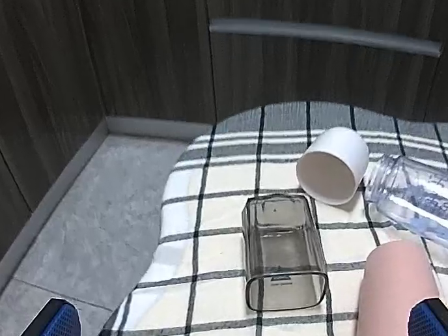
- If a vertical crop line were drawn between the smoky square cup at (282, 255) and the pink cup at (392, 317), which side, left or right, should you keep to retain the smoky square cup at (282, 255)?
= left
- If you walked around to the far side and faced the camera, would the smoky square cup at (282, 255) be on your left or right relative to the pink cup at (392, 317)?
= right
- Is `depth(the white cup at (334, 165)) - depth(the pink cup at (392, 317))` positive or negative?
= positive
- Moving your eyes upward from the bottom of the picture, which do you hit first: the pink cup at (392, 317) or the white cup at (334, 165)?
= the pink cup
